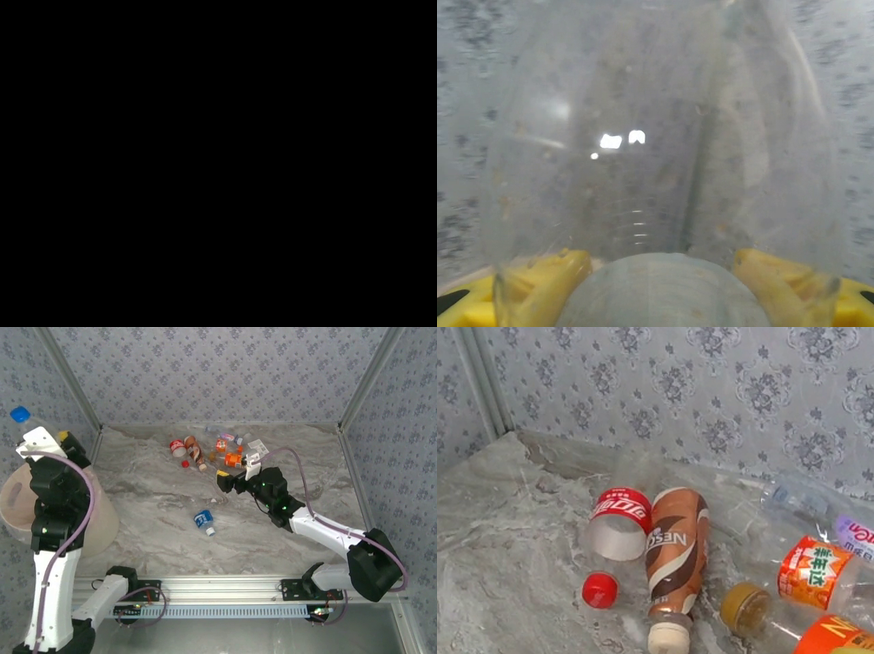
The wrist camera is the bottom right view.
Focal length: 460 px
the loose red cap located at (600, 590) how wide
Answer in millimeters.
31 mm

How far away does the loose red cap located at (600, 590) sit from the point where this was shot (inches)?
15.5 in

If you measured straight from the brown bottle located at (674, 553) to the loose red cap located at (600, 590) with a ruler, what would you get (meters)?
0.072 m

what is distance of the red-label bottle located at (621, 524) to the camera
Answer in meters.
0.449 m

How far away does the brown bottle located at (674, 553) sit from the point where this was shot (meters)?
0.397 m

